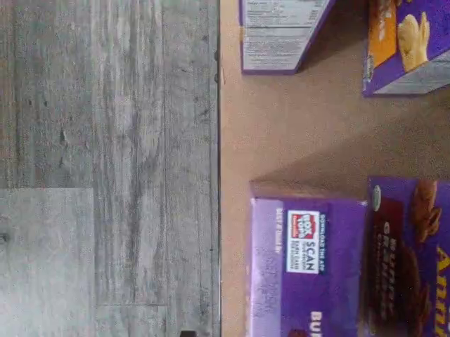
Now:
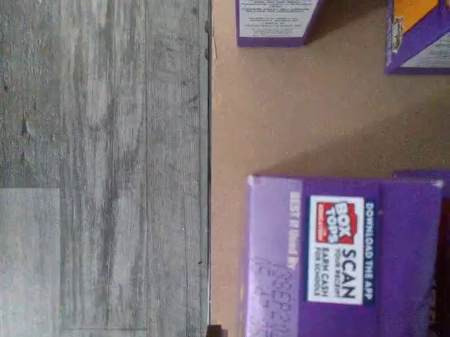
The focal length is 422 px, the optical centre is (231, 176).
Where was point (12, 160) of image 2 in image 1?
[52, 164]
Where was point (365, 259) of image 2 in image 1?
[320, 247]
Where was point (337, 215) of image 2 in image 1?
[303, 222]
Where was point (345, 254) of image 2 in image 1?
[308, 244]
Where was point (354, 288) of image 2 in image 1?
[313, 264]
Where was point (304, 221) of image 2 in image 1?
[284, 225]
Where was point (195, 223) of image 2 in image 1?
[206, 217]
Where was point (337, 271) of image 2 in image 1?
[304, 254]
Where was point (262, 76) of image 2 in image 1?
[262, 99]
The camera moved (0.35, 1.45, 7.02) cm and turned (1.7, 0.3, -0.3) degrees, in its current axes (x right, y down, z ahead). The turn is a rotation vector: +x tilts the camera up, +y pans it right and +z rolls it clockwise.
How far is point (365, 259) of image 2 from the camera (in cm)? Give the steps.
Match in image 1: (320, 247)
Lens distortion: small
With the camera's turn undone = (320, 247) rotated by (-1.7, -0.3, 0.3) degrees = (318, 260)
Shift in x = 318 - 365 = -47 px
Pixels from centre = 318 - 231 = 87 px
Depth = (focal length * move right - pixels from centre * move ahead) / shift = (422 * 0.35 - 87 * 7.02) / (-47) = (147.7 - 610.74) / (-47) = -463.04 / (-47) = 9.9 cm
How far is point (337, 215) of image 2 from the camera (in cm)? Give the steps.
Match in image 1: (303, 222)
Lens distortion: small
With the camera's turn undone = (303, 222) rotated by (-1.7, -0.3, 0.3) degrees = (301, 235)
Shift in x = 301 - 337 = -36 px
Pixels from centre = 301 - 231 = 70 px
Depth = (focal length * move right - pixels from centre * move ahead) / shift = (422 * 0.35 - 70 * 7.02) / (-36) = (147.7 - 491.4) / (-36) = -343.7 / (-36) = 9.5 cm
